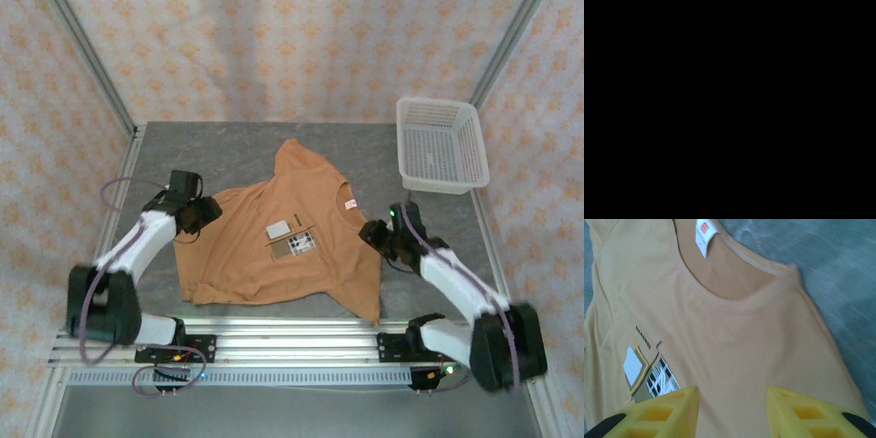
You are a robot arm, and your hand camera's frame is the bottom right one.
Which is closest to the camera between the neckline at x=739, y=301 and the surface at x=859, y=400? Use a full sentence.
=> Out of the neckline at x=739, y=301 and the surface at x=859, y=400, closest to the camera is the surface at x=859, y=400.
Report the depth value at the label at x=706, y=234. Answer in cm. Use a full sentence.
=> Seen from the camera, the label at x=706, y=234 lies at a depth of 17.2 centimetres.
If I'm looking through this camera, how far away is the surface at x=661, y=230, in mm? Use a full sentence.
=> The camera is separated from the surface at x=661, y=230 by 230 millimetres.
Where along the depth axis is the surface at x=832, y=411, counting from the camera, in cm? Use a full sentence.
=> From where the picture was taken, the surface at x=832, y=411 is about 6.4 centimetres away.
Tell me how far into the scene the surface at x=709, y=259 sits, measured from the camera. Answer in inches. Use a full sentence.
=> Measured from the camera, the surface at x=709, y=259 is 7.3 inches away.
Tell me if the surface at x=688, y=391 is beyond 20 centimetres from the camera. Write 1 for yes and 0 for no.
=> 0
